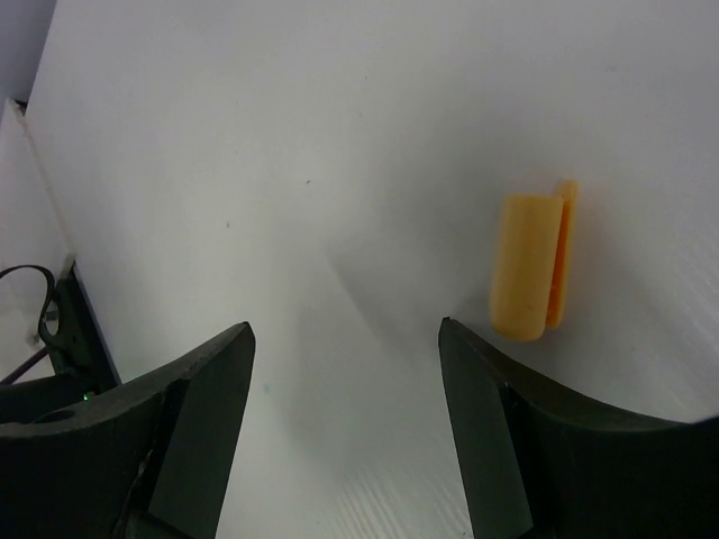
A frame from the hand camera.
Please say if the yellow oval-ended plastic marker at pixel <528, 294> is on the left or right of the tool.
Right, judging by the image.
